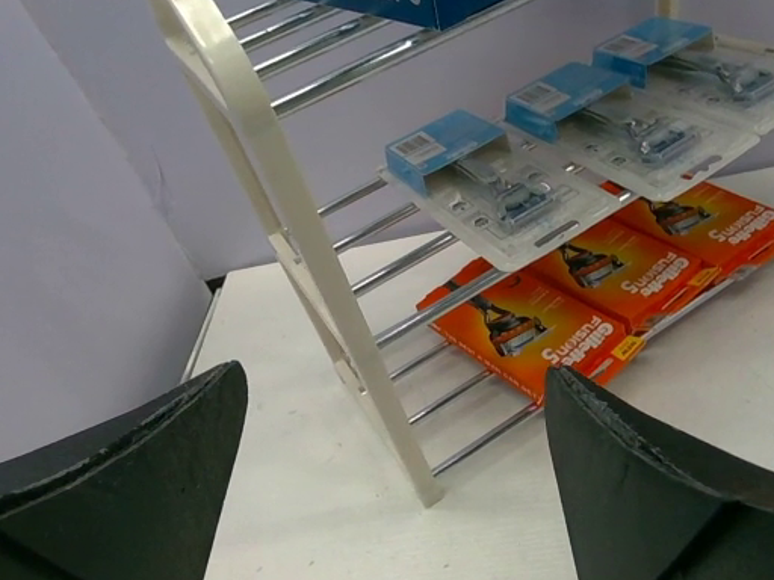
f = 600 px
How far is the blue box at (573, 86) from the end of the gripper fingers?

roughly 42.9 centimeters

